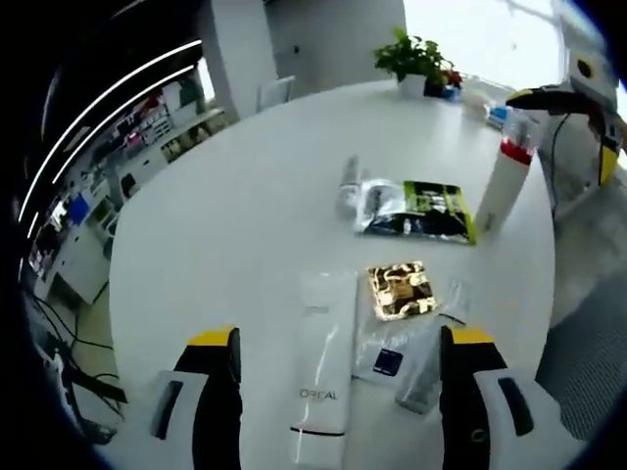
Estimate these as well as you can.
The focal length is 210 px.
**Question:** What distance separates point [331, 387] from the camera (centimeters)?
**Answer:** 12.6cm

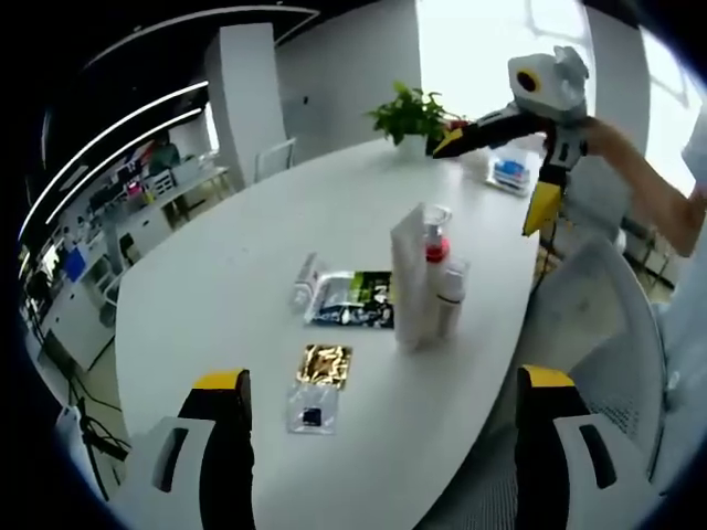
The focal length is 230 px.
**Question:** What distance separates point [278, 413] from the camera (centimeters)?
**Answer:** 22.8cm

